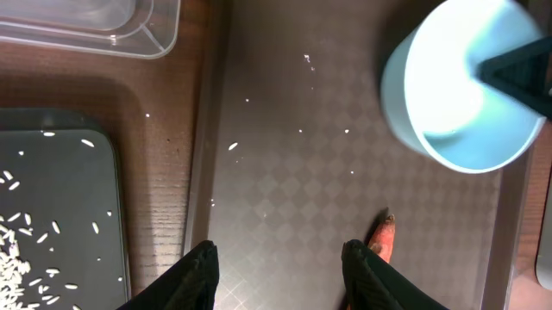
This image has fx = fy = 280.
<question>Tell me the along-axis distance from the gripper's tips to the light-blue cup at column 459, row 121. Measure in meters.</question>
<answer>That'd be 0.155 meters.</answer>
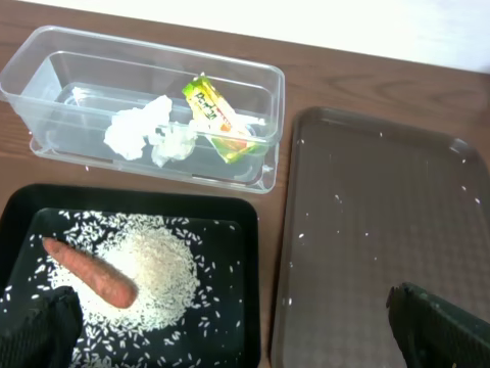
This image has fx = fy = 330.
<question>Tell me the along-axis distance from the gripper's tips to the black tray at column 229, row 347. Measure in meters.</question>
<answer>That'd be 0.159 meters.</answer>
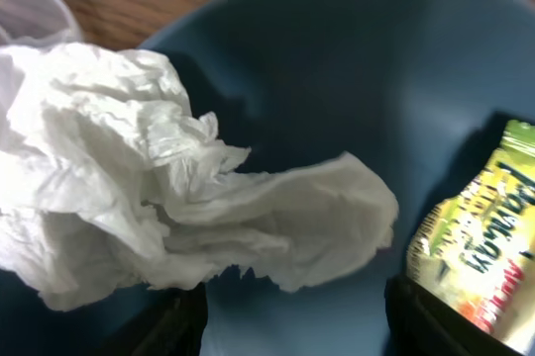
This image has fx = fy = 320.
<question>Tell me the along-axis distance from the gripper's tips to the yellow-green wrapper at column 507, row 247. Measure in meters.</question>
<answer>That'd be 0.029 meters.</answer>
